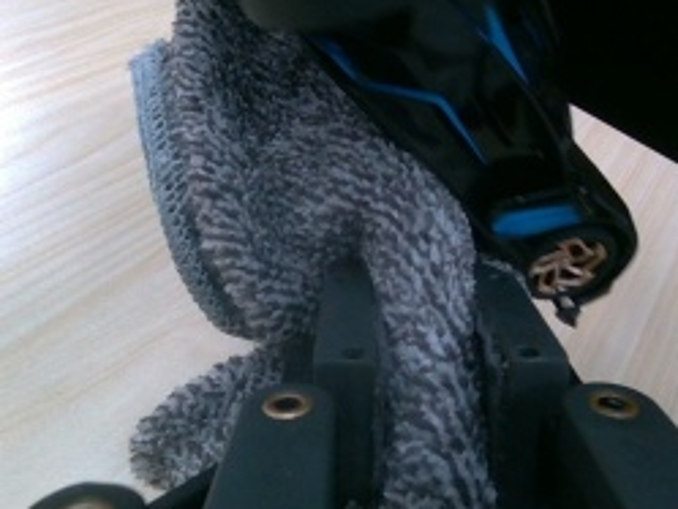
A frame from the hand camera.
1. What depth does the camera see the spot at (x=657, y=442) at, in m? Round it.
About 0.06 m.
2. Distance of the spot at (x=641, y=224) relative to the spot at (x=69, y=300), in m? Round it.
The distance is about 0.30 m.
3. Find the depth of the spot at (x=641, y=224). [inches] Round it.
Roughly 13 in.
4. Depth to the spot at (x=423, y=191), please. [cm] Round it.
I'd say 9 cm.
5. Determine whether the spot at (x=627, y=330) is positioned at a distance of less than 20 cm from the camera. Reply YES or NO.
NO
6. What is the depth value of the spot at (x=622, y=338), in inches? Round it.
That's 11 in.
